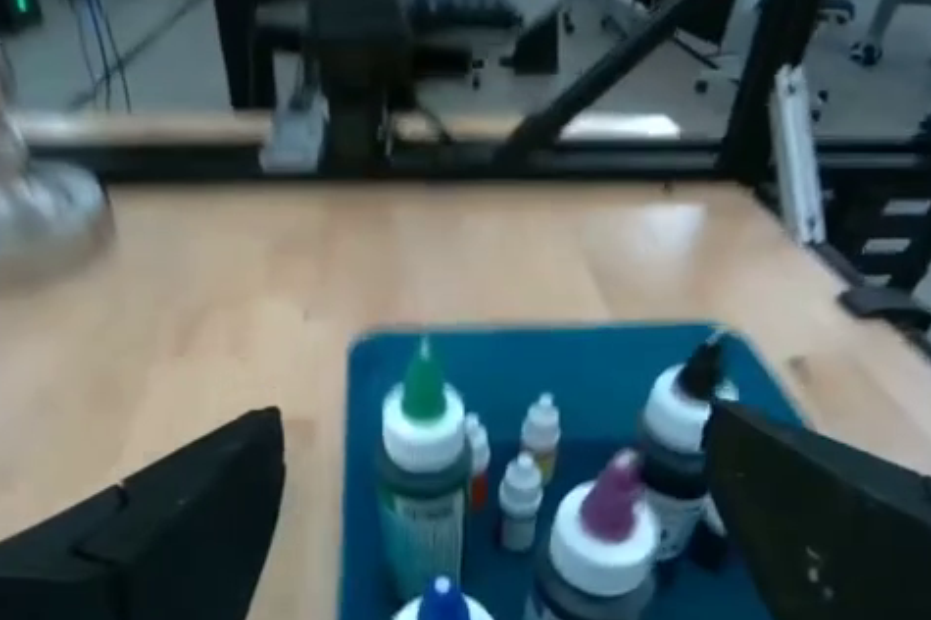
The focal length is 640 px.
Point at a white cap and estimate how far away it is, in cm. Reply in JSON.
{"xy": [539, 430], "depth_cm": 26.4}
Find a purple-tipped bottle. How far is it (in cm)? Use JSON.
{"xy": [592, 566], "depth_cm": 16.4}
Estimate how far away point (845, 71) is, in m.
3.38
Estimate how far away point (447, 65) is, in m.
0.77
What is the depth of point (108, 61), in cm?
317.4
